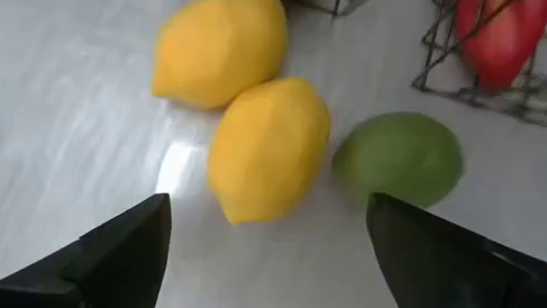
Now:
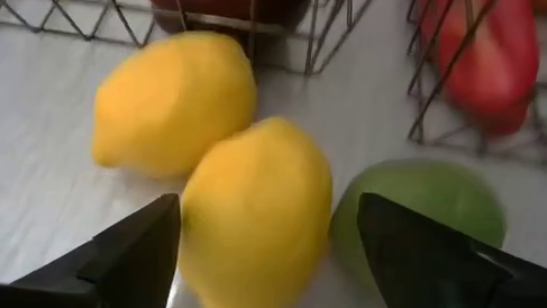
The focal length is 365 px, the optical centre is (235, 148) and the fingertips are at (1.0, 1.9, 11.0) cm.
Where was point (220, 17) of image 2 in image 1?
out of view
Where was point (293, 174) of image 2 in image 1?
[297, 137]
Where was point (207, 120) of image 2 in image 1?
[242, 70]
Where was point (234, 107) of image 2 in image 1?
[265, 58]
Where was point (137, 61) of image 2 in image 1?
[189, 13]
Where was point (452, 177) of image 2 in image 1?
[431, 139]
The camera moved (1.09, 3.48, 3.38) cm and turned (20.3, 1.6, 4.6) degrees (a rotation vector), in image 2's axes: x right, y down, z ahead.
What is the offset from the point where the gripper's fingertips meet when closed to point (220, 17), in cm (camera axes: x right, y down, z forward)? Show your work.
In image 1: out of view, so can't triangulate
Estimated depth ≈ 15.3 cm
Right of the camera = (x - centre x) × depth / focal length = (220 - 235) × 15.3 / 365 = -0.6 cm
Down from the camera = (y - centre y) × depth / focal length = (17 - 148) × 15.3 / 365 = -5.5 cm
From the fingertips = (right, down, depth) - fingertips = (-0.6, -5.5, 15.3) - (1.0, 1.9, 11.0) = (-1.6, -7.4, 4.3) cm
Is that point where the fingertips would close? no
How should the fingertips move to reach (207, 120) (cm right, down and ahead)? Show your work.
In image 1: (242, 70)
Lens distortion: small
Without the rotation = (242, 70) rotated by (-20.3, -1.6, -4.6) degrees = (231, 201)
Parallax in y = 201 - 120 = 81 px
Pixels from centre = 201 - 148 = 53 px
Depth = (focal length × move down - pixels from centre × move ahead) / parallax = (365 × 3.48 - 53 × 3.38) / 81 = (1270.2 - 179.14) / 81 = 1091.06 / 81 = 13.5 cm
Right of the camera = (x - centre x) × depth / focal length = (207 - 235) × 13.5 / 365 = -1.0 cm
Down from the camera = (y - centre y) × depth / focal length = (120 - 148) × 13.5 / 365 = -1.0 cm
From the fingertips = (right, down, depth) - fingertips = (-1.0, -1.0, 13.5) - (1.0, 1.9, 11.0) = (-2.0, -2.9, 2.5) cm
Is that point where the fingertips would close? no
